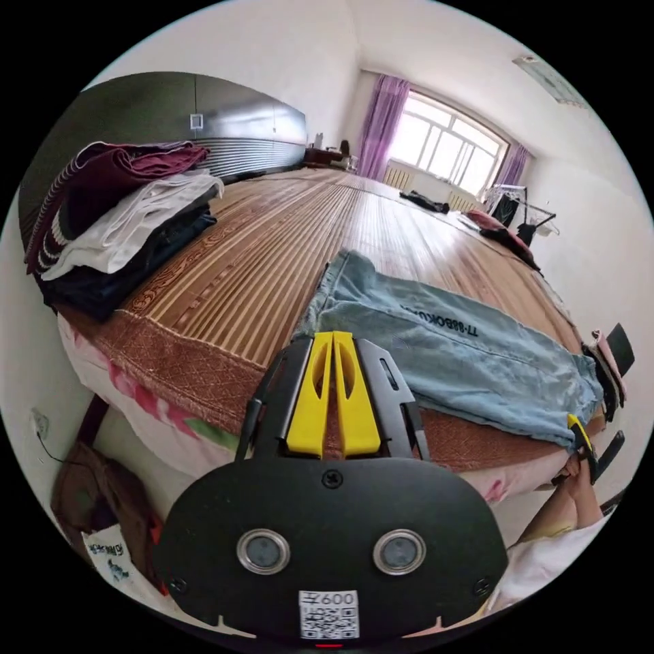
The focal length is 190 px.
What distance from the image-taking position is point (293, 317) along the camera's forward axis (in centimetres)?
28.2

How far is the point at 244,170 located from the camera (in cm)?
104.1

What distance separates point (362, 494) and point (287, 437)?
0.112 feet

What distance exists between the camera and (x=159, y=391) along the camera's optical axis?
0.166 m

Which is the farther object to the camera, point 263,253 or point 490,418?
point 263,253

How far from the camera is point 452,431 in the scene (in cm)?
22.1

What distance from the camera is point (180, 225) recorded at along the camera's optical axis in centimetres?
31.8

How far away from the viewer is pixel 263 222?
477 millimetres

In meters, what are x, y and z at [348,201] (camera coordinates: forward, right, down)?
(0.787, 0.085, -0.622)

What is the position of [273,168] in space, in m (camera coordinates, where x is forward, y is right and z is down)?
(1.353, -0.524, -1.526)

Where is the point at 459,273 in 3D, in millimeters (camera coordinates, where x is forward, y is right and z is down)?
(558, 439, -208)

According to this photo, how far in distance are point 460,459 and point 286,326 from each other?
1.004ft

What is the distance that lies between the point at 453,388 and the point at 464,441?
0.081 meters

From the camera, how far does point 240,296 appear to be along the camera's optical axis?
28.6cm

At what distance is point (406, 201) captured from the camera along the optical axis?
3.998ft

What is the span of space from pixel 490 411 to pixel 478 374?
7.3cm

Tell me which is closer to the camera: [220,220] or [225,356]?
[225,356]

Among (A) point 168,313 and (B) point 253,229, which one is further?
(B) point 253,229

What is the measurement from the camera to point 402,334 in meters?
0.283

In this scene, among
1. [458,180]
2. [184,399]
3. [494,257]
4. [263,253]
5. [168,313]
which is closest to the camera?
[184,399]

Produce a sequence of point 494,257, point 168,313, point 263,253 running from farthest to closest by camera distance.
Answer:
point 494,257 → point 263,253 → point 168,313

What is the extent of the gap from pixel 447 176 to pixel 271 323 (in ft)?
17.476

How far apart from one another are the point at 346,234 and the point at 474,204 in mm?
5175
